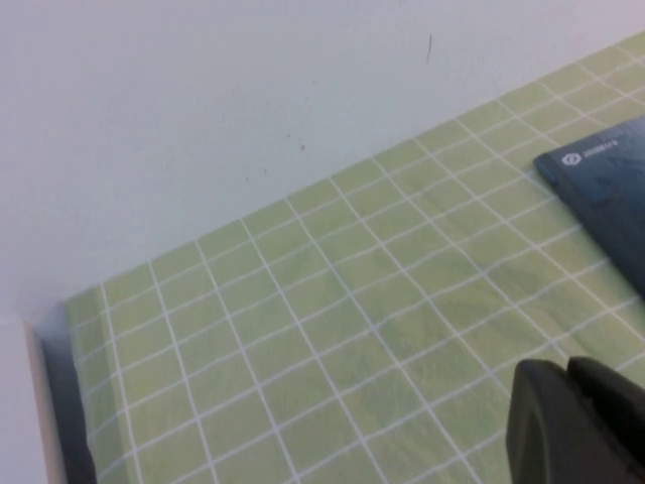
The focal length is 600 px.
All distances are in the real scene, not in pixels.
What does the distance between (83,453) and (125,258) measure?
18.4 cm

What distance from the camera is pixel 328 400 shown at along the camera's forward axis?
433 millimetres

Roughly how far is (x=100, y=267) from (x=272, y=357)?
229 millimetres

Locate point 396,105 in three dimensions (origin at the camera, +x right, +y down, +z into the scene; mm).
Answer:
(74, -143, 619)

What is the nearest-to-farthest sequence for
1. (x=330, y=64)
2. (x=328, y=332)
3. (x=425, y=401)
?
(x=425, y=401)
(x=328, y=332)
(x=330, y=64)

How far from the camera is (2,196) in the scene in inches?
20.37

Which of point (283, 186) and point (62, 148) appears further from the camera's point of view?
point (283, 186)

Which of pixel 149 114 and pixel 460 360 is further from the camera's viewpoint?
pixel 149 114

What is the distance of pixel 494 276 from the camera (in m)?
0.475

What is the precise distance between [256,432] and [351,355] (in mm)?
88

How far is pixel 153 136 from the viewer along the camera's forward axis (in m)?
0.537

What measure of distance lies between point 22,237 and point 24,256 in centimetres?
2.3

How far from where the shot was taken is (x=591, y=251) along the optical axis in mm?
467

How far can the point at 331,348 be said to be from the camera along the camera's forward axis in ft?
1.536

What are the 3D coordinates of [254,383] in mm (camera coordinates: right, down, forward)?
(-53, 107, 464)

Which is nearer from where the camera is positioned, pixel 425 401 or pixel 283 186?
pixel 425 401

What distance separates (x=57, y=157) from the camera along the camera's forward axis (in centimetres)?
51.4

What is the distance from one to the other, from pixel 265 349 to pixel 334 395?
0.079 metres

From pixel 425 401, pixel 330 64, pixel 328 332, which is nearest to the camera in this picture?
pixel 425 401

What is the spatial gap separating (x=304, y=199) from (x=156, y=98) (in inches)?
7.05

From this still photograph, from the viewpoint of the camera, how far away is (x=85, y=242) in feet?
1.896

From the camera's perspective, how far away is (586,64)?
66.1 cm

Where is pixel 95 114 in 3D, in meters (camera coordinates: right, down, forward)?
(-0.189, -0.108, 0.504)
